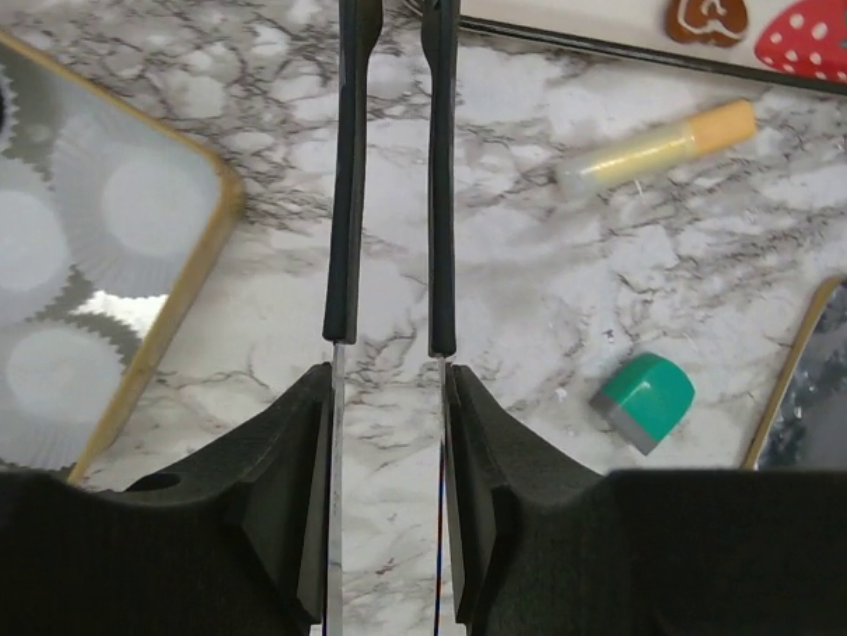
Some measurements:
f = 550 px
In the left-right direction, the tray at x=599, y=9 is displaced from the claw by 108 millimetres to the right.
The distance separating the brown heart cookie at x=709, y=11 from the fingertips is 289 millimetres.
